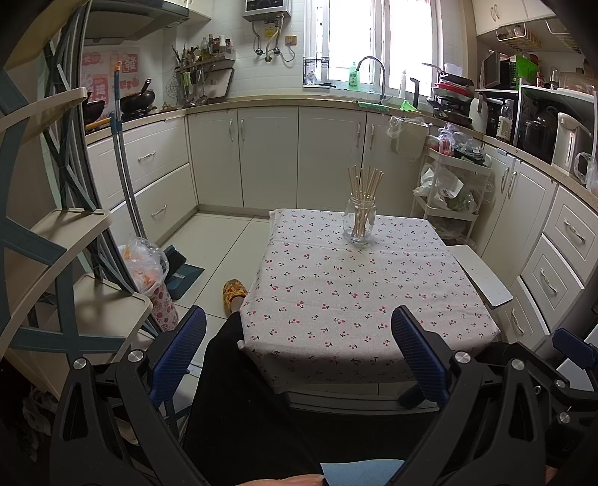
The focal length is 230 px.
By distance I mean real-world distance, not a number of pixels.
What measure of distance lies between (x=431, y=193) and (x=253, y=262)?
1.00 meters

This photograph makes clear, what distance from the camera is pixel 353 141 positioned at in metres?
1.18

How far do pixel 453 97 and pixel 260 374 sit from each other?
173.0 cm

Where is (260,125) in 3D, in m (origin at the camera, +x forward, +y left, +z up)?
(1.216, 0.215, 0.690)

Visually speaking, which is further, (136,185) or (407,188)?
(407,188)

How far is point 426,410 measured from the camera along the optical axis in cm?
54.5

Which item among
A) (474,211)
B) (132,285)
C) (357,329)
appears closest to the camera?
(357,329)

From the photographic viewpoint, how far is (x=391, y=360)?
328 mm

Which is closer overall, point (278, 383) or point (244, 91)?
point (278, 383)

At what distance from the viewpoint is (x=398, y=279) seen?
490mm

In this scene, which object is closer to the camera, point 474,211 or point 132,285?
point 132,285

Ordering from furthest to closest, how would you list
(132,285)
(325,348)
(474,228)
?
(474,228), (132,285), (325,348)

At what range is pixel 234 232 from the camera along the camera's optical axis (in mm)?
1444

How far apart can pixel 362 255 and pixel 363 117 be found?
904mm

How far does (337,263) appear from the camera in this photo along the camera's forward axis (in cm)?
54.0

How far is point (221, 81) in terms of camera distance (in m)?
1.45

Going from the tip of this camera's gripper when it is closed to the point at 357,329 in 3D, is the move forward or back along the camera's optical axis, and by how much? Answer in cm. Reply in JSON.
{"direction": "forward", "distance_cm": 25.1}

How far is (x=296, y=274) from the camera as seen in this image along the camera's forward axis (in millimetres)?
502

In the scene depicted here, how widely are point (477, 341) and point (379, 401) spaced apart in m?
0.45

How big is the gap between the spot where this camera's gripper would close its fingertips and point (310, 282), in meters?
0.36

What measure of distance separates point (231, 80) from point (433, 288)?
1.97 meters

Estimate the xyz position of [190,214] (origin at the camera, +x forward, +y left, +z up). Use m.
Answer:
(1.555, 0.780, 0.212)

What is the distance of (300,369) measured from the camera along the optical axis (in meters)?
0.35

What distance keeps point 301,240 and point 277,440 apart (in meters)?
0.48

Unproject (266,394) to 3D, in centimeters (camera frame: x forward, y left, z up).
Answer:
(31.5, 5.0, -24.5)

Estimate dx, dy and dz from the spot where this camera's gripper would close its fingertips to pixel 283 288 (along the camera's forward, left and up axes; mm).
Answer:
(333, 28, -56)

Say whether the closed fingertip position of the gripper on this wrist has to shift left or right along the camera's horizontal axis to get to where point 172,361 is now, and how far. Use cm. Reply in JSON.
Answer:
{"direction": "left", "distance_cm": 5.0}
